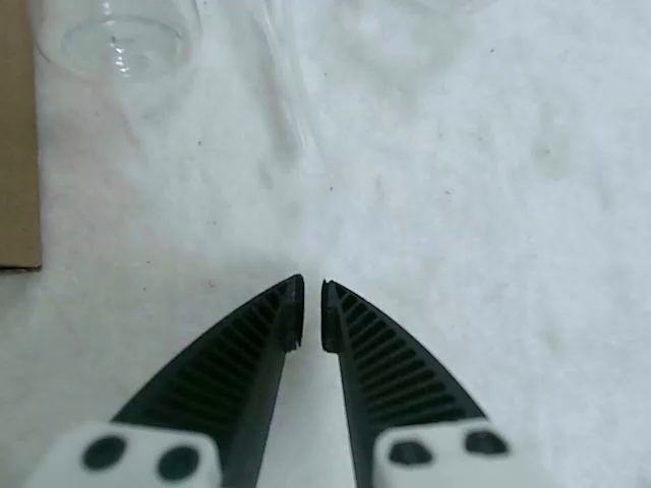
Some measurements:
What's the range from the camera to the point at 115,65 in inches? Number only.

7.1

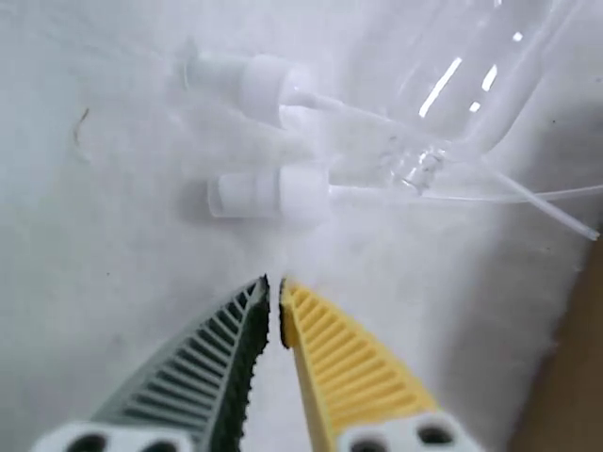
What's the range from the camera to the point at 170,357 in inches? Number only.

3.8

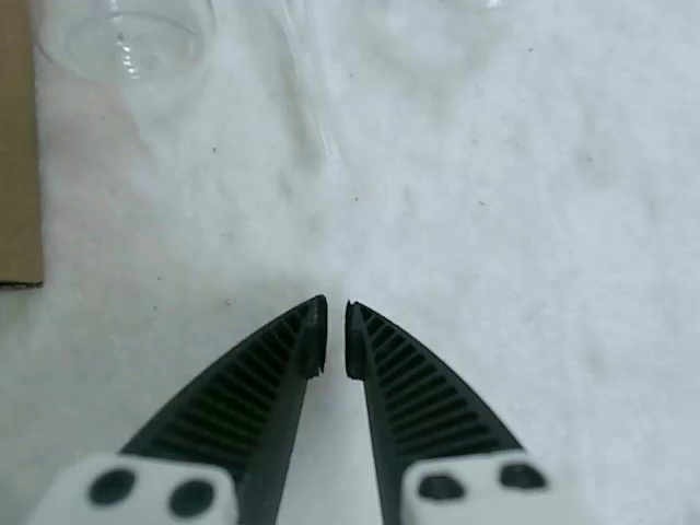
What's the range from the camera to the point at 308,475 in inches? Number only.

7.1

